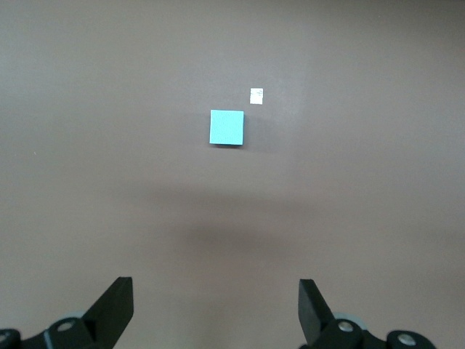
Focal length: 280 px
What distance is the blue block at (227,123) from the camera at?
Roughly 52.7 cm.

